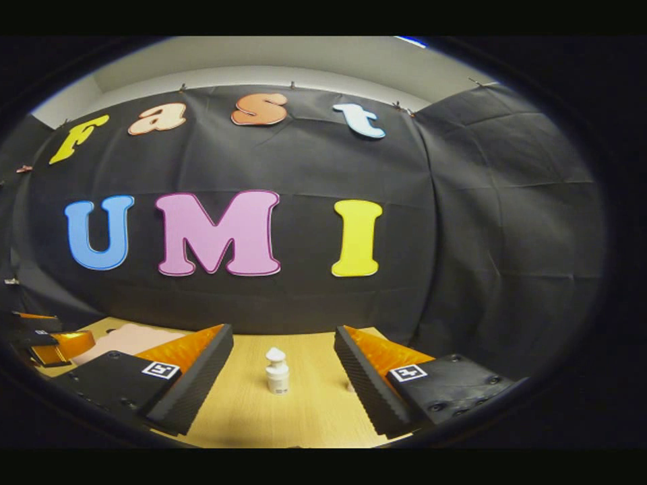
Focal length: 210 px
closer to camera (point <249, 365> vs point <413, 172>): point <249, 365>
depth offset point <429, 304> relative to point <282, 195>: 0.19 metres
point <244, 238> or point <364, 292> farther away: point <364, 292>
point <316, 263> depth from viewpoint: 0.59 metres
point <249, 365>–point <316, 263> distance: 0.39 metres
